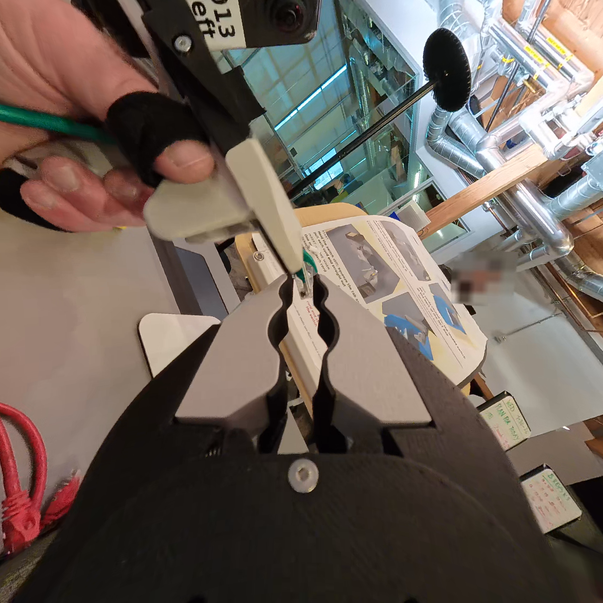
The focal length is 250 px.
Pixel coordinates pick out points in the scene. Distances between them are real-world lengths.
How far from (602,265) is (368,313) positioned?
443.9 cm

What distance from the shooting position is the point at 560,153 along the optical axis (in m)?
1.878

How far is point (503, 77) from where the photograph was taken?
3029mm

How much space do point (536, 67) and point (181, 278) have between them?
10.160 ft

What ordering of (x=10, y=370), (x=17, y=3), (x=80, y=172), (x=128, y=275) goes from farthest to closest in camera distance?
(x=128, y=275) > (x=10, y=370) > (x=80, y=172) > (x=17, y=3)

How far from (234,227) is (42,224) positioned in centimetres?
11.9

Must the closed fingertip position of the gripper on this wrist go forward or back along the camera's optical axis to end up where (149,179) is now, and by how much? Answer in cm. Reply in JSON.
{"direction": "back", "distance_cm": 4.3}

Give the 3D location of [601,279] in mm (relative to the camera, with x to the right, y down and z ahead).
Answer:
(2903, -214, 2450)

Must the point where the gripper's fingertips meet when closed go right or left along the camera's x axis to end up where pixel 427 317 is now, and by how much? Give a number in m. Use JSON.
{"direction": "right", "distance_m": 0.183}

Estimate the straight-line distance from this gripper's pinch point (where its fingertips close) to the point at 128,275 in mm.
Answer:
313

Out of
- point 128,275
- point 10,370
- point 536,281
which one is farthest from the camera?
point 536,281

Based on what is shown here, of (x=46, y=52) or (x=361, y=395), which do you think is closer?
(x=361, y=395)

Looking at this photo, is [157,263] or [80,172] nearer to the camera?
[80,172]

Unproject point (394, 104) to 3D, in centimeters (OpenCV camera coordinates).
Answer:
(107.3, -226.1, 290.7)

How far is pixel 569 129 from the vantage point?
1.951 m

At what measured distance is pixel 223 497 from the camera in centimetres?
4.7

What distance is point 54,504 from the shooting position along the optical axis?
0.180m

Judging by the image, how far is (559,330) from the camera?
3.521m

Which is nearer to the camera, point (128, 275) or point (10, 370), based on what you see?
point (10, 370)

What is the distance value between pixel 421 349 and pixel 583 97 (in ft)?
9.408

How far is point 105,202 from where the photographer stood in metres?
0.134

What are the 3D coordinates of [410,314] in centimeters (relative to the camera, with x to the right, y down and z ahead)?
(15.5, 1.8, 35.9)

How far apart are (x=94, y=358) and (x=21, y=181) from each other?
0.638ft

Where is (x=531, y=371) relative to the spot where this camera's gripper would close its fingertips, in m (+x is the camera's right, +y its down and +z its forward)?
(3.280, 1.007, 3.455)

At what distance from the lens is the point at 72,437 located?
21.5 cm

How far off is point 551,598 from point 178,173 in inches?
5.71

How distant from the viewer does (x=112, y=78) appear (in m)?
0.100
